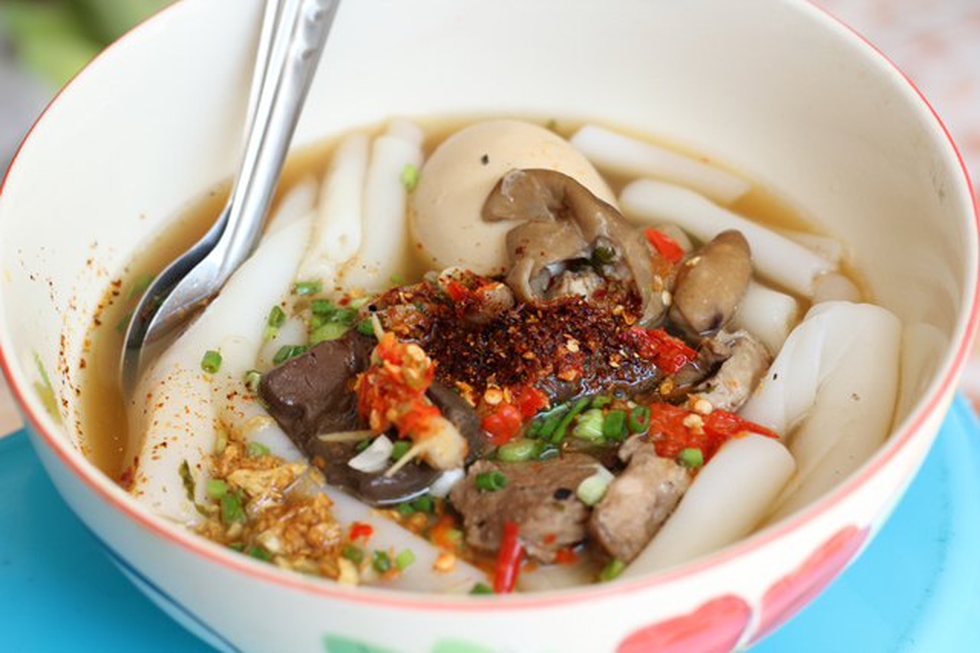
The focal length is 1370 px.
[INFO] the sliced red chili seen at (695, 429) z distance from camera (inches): 8.4
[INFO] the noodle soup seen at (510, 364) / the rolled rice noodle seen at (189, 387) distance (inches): 2.1
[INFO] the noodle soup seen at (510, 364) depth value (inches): 8.5
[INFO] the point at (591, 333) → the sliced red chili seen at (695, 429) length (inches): 0.9
